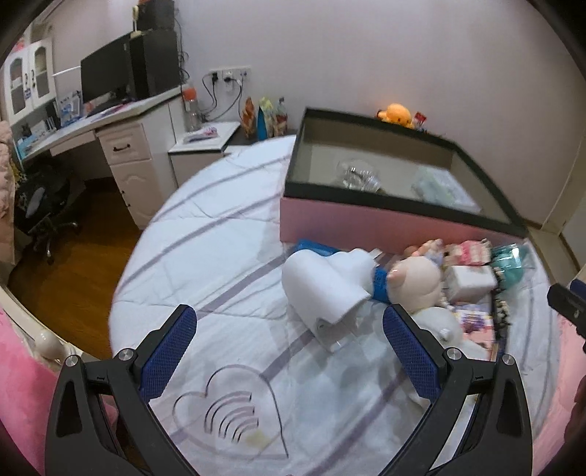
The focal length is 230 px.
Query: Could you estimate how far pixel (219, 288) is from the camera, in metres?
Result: Roughly 0.155 m.
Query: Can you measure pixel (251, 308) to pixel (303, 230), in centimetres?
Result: About 7.4 cm, straight-line.
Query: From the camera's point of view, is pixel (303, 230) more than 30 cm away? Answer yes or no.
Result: No.
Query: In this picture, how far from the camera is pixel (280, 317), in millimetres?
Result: Maybe 143 mm.
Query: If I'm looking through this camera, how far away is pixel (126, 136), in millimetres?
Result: It's 723 mm away.
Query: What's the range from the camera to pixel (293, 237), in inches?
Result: 7.4 in.
